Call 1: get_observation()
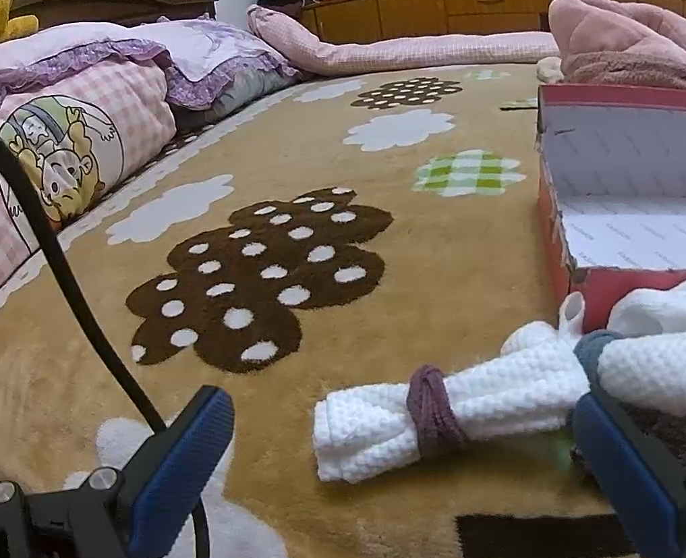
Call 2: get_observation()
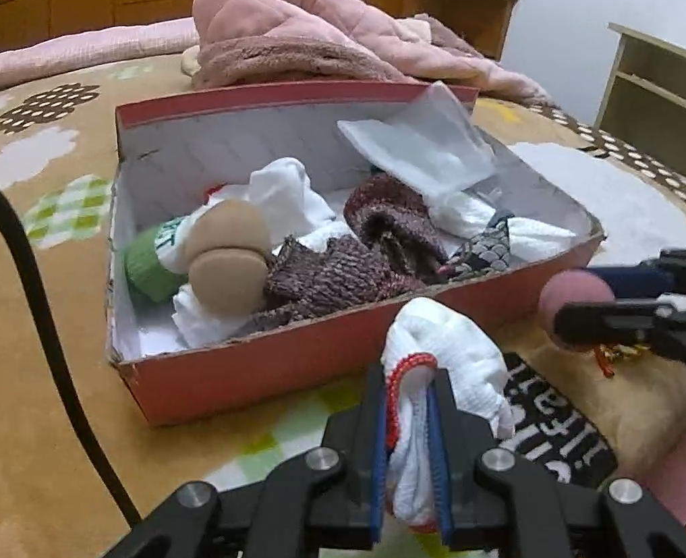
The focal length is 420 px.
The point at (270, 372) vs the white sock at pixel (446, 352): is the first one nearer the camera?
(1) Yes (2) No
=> 2
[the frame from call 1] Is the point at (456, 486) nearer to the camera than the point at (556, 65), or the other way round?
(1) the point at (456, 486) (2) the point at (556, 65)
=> 1
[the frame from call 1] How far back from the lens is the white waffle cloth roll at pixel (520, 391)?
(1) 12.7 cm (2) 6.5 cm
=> 1
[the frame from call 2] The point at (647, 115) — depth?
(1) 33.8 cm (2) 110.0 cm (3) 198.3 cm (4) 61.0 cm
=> 2
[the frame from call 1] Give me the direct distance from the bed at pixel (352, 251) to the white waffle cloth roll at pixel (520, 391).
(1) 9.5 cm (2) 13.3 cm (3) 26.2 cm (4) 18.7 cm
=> 4
